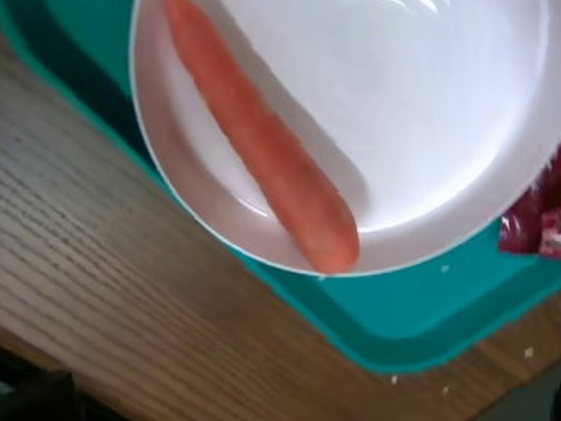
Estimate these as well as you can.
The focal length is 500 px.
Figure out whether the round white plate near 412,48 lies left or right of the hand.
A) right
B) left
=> A
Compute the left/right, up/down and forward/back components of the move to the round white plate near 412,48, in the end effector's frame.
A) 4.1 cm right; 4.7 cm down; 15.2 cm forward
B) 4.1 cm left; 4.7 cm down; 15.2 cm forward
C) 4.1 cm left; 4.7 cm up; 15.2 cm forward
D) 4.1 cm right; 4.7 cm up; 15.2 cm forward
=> D
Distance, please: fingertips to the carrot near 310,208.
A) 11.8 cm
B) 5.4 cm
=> A
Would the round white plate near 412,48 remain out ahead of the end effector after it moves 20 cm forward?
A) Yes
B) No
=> B
